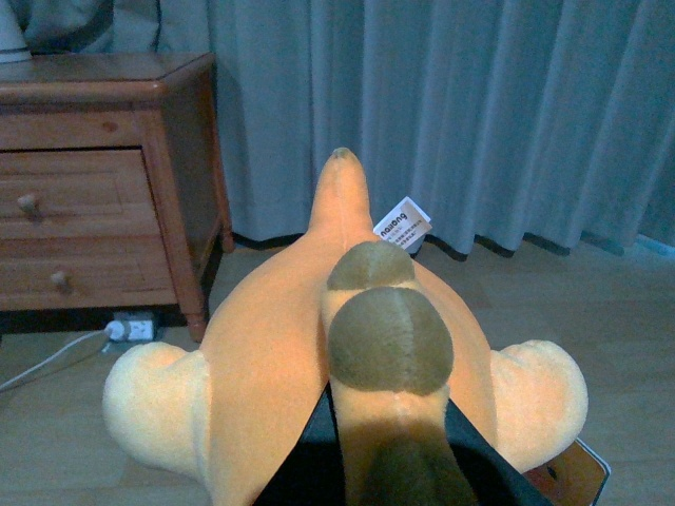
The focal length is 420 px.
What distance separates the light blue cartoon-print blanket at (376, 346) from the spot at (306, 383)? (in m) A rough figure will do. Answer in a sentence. I can't answer that: there isn't a light blue cartoon-print blanket in the photo.
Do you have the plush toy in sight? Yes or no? yes
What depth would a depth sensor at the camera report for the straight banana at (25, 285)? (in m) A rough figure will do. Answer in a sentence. I'd need a view that shows the straight banana, and this one doesn't.
